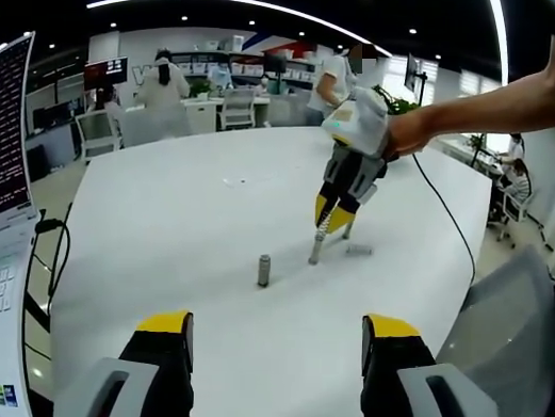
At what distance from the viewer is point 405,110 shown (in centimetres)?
73.5

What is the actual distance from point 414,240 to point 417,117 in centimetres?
30.0

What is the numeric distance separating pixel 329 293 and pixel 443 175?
3.521 ft

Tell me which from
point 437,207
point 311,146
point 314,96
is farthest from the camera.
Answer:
point 314,96

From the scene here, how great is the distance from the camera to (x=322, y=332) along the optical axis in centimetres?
25.5

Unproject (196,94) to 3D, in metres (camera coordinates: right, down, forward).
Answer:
(-1.332, -1.873, 3.189)

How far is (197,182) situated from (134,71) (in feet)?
18.433

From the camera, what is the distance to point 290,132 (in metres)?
1.215

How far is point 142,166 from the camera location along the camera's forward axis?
0.673m

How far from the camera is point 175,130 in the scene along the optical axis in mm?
1196

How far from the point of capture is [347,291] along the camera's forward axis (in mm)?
316

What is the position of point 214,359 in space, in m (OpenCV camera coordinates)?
(-0.074, 0.174, 0.210)

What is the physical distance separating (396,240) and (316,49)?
280.43 inches

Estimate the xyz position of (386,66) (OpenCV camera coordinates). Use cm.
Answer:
(301.0, -400.3, 485.5)

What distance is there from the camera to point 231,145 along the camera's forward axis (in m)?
0.917

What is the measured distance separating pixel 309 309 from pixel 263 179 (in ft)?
1.387

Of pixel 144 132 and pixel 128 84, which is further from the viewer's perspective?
pixel 128 84

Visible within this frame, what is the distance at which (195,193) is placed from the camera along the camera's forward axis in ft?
1.757

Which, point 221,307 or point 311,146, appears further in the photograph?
point 311,146

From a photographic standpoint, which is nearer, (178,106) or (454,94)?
(178,106)

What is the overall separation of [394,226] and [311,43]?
23.081 ft

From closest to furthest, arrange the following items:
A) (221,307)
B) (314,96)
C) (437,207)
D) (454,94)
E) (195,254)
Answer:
1. (221,307)
2. (195,254)
3. (437,207)
4. (314,96)
5. (454,94)

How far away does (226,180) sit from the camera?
0.609 metres
